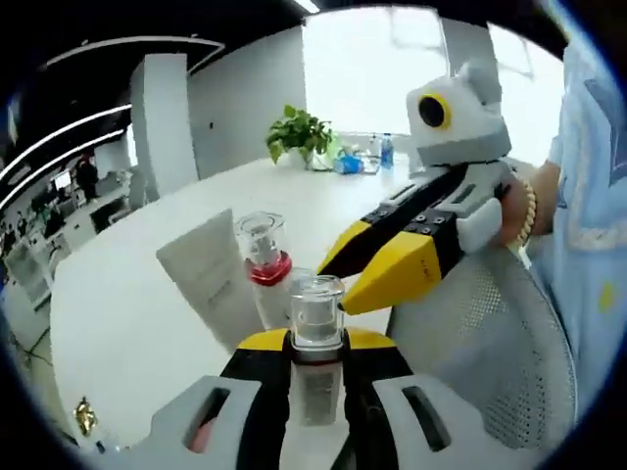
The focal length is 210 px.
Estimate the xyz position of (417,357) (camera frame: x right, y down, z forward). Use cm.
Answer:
(12.3, 15.1, 20.0)

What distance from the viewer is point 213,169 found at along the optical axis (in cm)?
333.7

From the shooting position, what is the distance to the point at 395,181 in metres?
0.844

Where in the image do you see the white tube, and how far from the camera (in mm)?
(211, 279), 114 mm

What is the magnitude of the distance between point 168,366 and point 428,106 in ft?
1.262

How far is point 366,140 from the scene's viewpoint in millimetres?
2256

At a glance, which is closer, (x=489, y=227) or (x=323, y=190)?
(x=489, y=227)

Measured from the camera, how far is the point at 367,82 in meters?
1.939

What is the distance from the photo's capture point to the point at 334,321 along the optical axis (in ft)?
0.318

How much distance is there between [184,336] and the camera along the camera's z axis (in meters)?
0.226

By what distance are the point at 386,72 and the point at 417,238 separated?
8.772 feet

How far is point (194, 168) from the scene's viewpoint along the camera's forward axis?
8.672 ft

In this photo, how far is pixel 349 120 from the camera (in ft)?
7.438

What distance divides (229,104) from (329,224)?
3.326 meters

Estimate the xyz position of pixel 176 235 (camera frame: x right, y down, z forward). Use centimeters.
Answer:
(-40.6, 0.2, 50.0)

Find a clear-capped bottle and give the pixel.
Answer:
[315, 323]

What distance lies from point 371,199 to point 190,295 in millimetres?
630

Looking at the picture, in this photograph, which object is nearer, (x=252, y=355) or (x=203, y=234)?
(x=252, y=355)

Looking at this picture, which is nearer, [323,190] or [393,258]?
[393,258]
